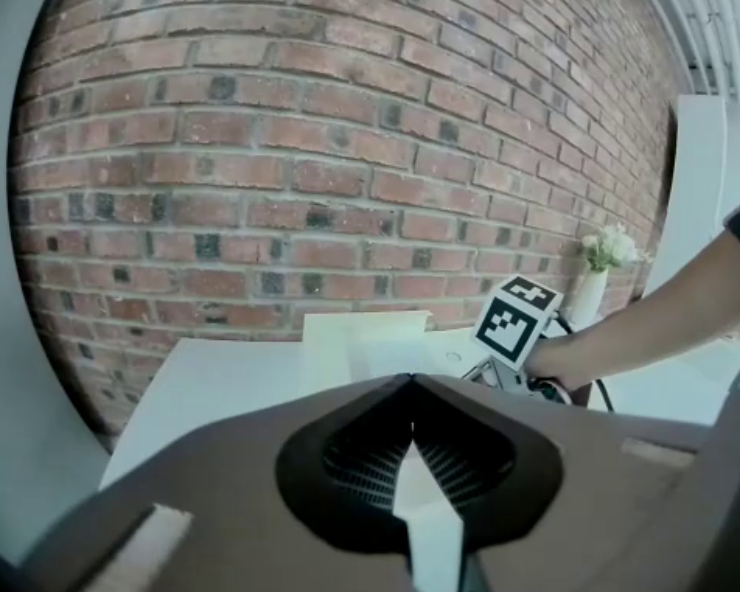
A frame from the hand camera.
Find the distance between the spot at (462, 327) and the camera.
53.5 cm
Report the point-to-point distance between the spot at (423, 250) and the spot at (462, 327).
23.0 cm
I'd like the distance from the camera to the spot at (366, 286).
43.3 cm
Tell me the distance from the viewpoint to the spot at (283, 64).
24.4 cm
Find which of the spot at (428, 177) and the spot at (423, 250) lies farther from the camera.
The spot at (423, 250)
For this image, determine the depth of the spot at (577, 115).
34.2 cm
